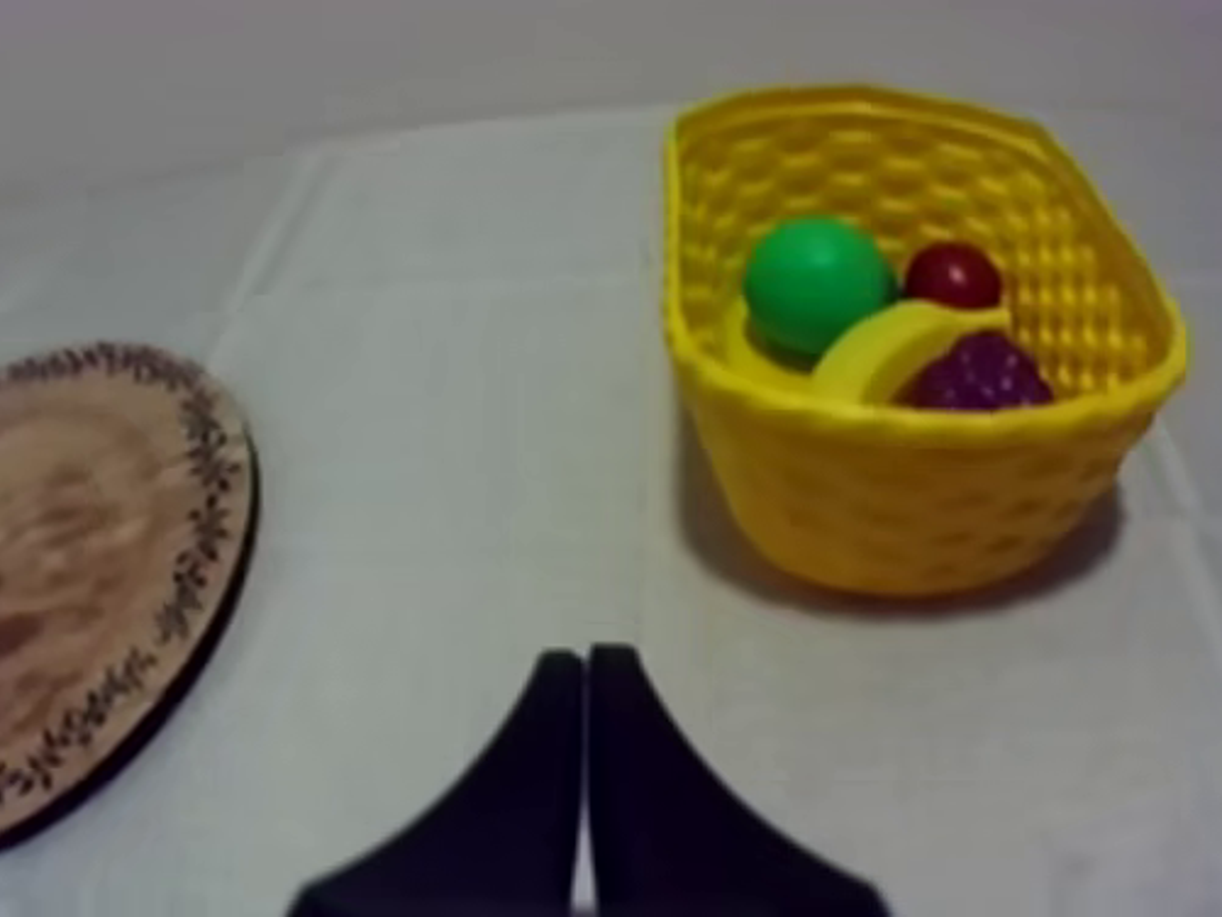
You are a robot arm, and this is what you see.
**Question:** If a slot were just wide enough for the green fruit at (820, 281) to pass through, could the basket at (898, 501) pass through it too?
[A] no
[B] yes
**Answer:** [A] no

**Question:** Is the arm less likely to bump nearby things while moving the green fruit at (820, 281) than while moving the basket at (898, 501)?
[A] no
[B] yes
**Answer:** [B] yes

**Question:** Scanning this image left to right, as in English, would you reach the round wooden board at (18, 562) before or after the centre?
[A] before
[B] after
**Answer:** [A] before

